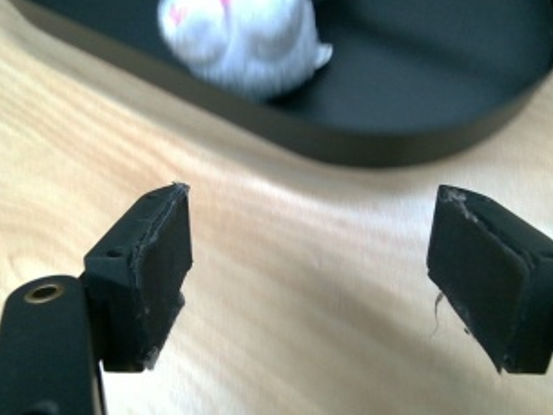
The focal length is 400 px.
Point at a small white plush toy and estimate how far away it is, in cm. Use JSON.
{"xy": [238, 24], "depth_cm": 13.1}
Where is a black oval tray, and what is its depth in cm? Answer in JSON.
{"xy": [450, 46], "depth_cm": 16.7}
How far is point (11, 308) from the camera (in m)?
0.062
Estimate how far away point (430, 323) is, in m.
0.131
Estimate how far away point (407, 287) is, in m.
0.136
